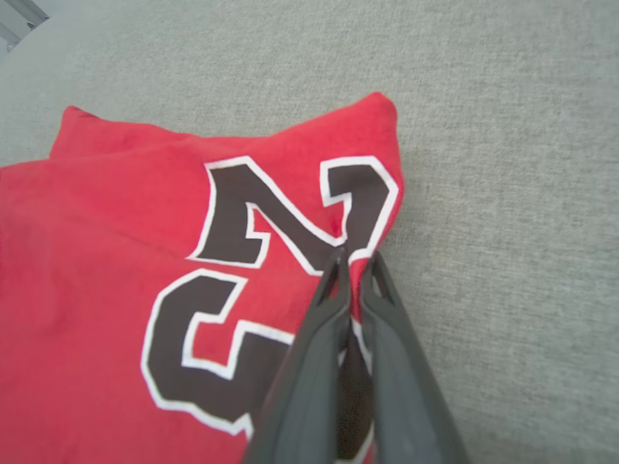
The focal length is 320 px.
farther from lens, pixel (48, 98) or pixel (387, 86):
Pixel (48, 98)
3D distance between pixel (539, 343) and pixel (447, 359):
28 mm
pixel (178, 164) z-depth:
150 mm
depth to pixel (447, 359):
100 mm
